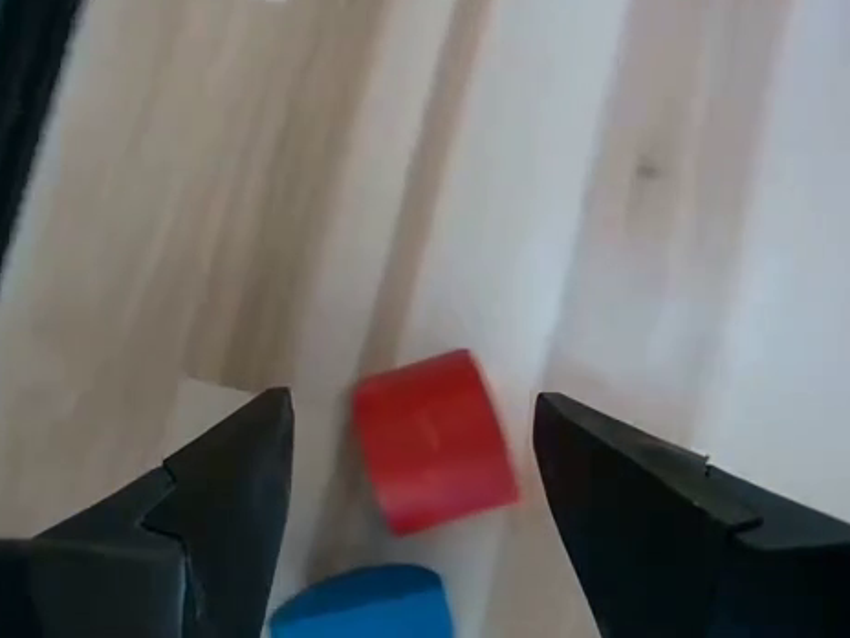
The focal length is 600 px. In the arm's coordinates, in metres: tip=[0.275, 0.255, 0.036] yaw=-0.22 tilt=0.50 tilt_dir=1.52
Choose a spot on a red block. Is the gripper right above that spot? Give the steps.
Red block: pixel (424, 413)
Where the gripper would land: (418, 411)
Error right in the picture ≈ 0.001 m
Error up in the picture ≈ -0.001 m
Picture right, in the arm's axes = (cos(yaw), sin(yaw)) = (cos(-0.22), sin(-0.22)) = (0.976, -0.218)
Picture up, in the arm's axes = (-sin(yaw), cos(yaw)) = (0.218, 0.976)
Move = error right * picture right + error up * picture up = 0.001 * (0.976, -0.218) + (-0.001) * (0.218, 0.976) = (0.001, -0.001) m
Target = tip + move = (0.275, 0.255) + (0.001, -0.001) = (0.276, 0.254) m
Distance to move = sqrt(0.001^2 + (-0.001)^2) = 0.001 m
Lined up (within 0.02 m)? 0.001 < 0.02, so yes
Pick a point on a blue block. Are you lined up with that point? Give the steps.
Blue block: pixel (383, 602)
Where the gripper would land: (418, 411)
Error right in the picture ≈ -0.008 m
Error up in the picture ≈ -0.040 m
Picture right, in the arm's axes = (cos(yaw), sin(yaw)) = (cos(-0.22), sin(-0.22)) = (0.976, -0.218)
Picture up, in the arm's axes = (-sin(yaw), cos(yaw)) = (0.218, 0.976)
Move = error right * picture right + error up * picture up = -0.008 * (0.976, -0.218) + (-0.040) * (0.218, 0.976) = (-0.017, -0.037) m
Target = tip + move = (0.275, 0.255) + (-0.017, -0.037) = (0.258, 0.218) m
Distance to move = sqrt((-0.017)^2 + (-0.037)^2) = 0.041 m
Lined up (within 0.02 m)? 0.041 >= 0.02, so no
